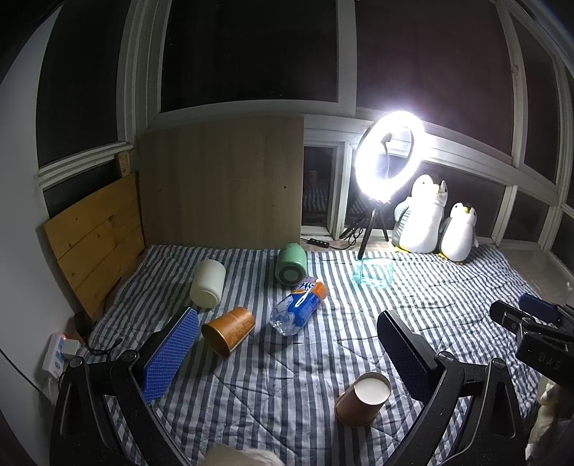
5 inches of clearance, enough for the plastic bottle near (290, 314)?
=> Yes.
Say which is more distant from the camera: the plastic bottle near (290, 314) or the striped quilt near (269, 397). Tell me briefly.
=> the plastic bottle
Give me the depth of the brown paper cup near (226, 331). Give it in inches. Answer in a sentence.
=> I'd say 13.4 inches.
